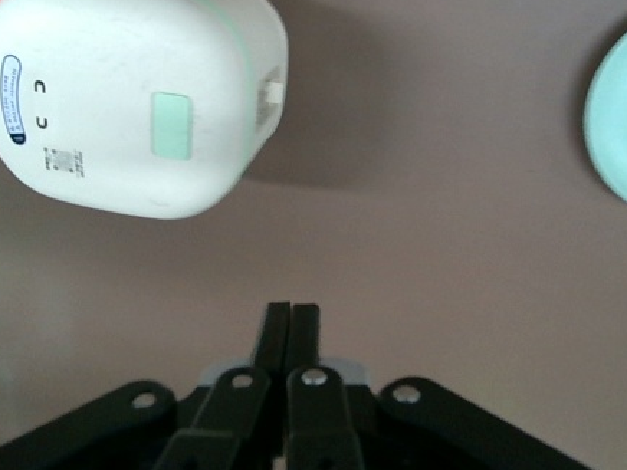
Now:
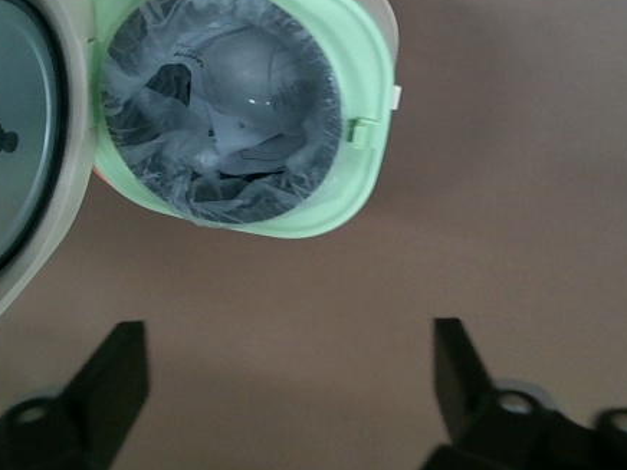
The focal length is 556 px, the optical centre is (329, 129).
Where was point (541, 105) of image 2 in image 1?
[421, 99]
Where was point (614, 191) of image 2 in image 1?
[493, 174]
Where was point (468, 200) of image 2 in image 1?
[368, 187]
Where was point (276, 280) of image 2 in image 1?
[209, 268]
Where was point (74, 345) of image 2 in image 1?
[35, 338]
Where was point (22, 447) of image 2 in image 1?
on the gripper
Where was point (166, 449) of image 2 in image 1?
hidden
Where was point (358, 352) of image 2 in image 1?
hidden
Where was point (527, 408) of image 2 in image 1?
on the gripper
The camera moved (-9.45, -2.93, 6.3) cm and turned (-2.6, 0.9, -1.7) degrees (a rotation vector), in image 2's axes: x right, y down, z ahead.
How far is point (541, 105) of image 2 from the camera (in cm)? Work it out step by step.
Match in image 1: (421, 99)
Lens distortion: small
Corrected for the turn = (421, 99) rotated by (2.6, -0.9, 1.7) degrees = (414, 76)
Shift in x = 414 - 541 = -127 px
Pixels from centre = 414 - 329 = 85 px
Depth = (focal length * move right - pixels from centre * move ahead) / shift = (556 * (-9.45) - 85 * 6.3) / (-127) = (-5254.2 - 535.5) / (-127) = -5789.7 / (-127) = 45.6 cm
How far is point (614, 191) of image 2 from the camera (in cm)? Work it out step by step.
Match in image 1: (493, 174)
Lens distortion: small
Corrected for the turn = (493, 174) rotated by (2.6, -0.9, 1.7) degrees = (482, 153)
Shift in x = 482 - 614 = -132 px
Pixels from centre = 482 - 329 = 153 px
Depth = (focal length * move right - pixels from centre * move ahead) / shift = (556 * (-9.45) - 153 * 6.3) / (-132) = (-5254.2 - 963.9) / (-132) = -6218.1 / (-132) = 47.1 cm
